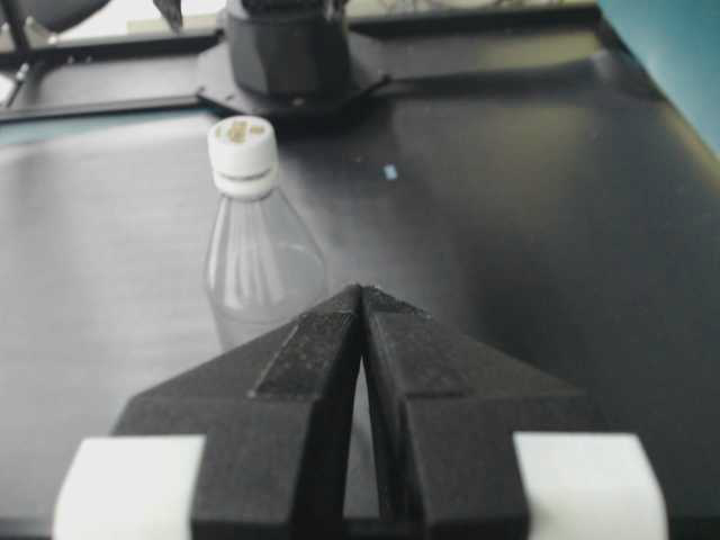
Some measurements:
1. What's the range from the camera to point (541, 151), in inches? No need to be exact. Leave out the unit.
28
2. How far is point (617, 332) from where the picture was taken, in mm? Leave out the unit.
512
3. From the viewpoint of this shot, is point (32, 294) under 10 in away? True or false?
False
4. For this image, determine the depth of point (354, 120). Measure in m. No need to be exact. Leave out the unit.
0.76
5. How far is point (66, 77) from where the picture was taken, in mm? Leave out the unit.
877
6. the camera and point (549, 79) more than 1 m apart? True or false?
False
